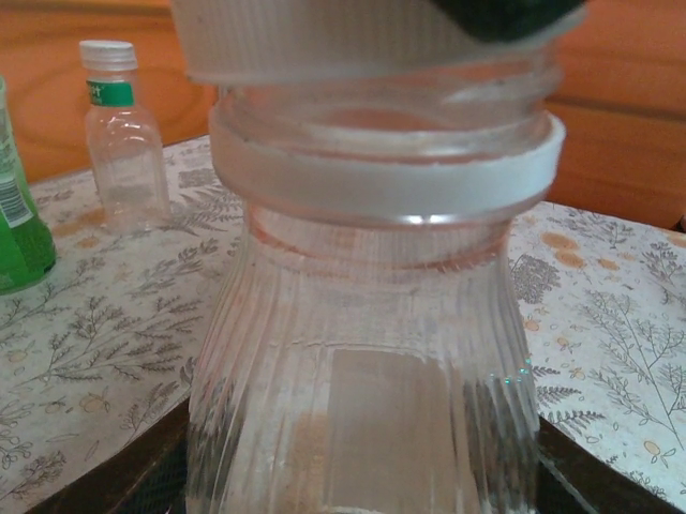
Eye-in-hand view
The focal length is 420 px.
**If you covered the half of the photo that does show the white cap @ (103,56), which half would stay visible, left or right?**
Right

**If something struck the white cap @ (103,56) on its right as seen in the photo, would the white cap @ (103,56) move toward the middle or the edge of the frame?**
The edge

